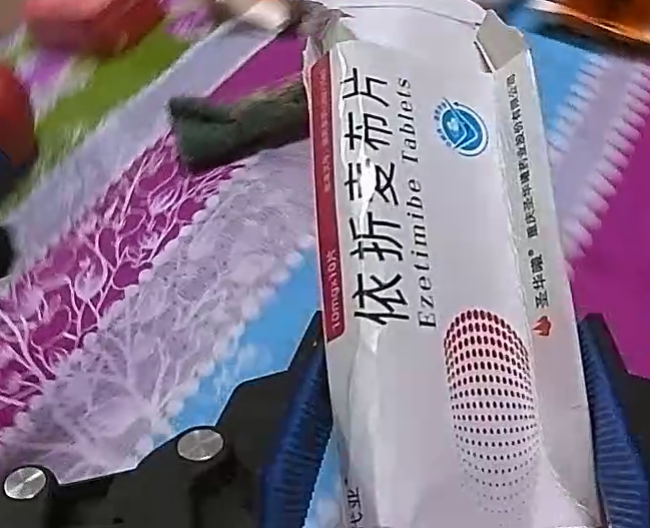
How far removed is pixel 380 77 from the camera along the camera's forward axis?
4.94 inches

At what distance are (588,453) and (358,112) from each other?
80 millimetres

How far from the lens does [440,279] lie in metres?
0.111

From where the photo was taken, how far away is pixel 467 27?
13.8cm

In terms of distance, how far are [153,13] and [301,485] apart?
386mm

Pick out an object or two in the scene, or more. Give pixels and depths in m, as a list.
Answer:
- white tablet box (435, 248): 0.113 m

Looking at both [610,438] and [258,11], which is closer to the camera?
[610,438]

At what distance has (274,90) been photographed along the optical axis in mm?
317

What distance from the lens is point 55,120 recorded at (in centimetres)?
37.3

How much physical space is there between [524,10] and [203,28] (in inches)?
8.49

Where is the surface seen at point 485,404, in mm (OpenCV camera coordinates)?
(27, 25, 105)

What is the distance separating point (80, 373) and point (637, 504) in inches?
8.50

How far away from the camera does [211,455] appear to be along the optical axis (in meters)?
0.088

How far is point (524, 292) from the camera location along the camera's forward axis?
0.116 m

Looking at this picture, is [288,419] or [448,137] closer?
[288,419]

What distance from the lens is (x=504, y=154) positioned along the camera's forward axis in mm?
128

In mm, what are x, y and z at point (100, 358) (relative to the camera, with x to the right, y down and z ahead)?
(-92, 40, 239)

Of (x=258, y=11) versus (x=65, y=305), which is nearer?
(x=65, y=305)
